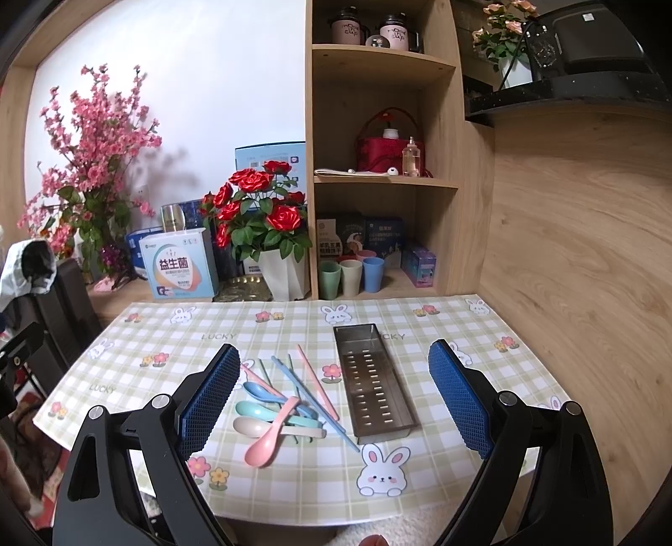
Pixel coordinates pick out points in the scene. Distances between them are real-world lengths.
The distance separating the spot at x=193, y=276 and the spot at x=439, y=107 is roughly 998 millimetres.
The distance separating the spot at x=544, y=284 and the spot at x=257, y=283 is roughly 917 millimetres.
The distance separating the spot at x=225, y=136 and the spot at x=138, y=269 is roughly 726 millimetres.
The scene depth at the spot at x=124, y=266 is 945 millimetres.
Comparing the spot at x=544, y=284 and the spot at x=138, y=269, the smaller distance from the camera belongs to the spot at x=544, y=284.
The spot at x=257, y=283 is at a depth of 944 millimetres.
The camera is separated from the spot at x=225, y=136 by 871 millimetres.
